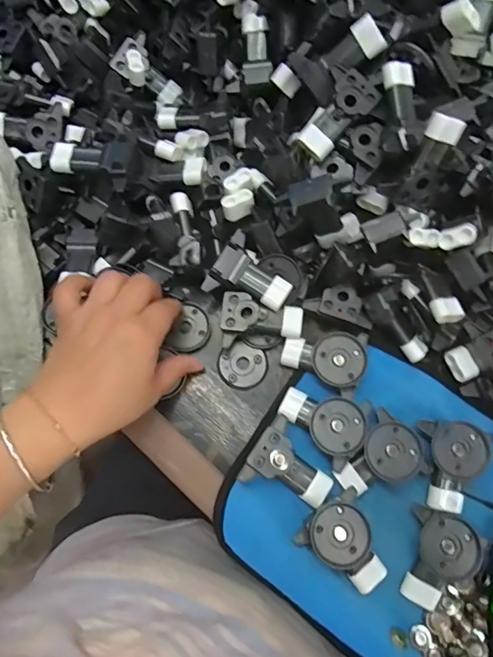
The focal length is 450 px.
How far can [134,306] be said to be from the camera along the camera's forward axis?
0.316m

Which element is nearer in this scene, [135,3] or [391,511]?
[391,511]

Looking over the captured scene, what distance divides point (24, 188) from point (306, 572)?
1.242 feet

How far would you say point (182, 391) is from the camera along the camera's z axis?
370 mm

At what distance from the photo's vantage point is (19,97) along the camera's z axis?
39.8 centimetres

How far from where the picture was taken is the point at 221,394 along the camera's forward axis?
0.370m

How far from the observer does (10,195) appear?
356 mm

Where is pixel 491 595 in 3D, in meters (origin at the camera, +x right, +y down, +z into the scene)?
(0.175, 0.191, 0.319)

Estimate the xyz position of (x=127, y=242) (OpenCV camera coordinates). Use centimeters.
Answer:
(-10.3, -7.4, 38.6)

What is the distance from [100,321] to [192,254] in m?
0.095

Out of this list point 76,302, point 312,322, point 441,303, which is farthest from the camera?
point 312,322

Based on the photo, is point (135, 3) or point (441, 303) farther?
point (135, 3)

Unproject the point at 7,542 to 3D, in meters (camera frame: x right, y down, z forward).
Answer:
(-0.290, 0.259, 0.541)

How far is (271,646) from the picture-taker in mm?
306

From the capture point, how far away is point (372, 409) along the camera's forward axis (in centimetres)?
34.3

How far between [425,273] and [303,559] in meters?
0.240

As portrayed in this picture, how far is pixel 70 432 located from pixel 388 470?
22.3 cm

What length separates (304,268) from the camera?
37.2 centimetres

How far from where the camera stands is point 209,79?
40.0 centimetres

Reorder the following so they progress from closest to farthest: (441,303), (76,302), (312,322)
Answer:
(76,302) < (441,303) < (312,322)

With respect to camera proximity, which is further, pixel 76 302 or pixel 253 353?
pixel 253 353

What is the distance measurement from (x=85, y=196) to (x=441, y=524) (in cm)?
38.3

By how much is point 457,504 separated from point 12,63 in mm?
549
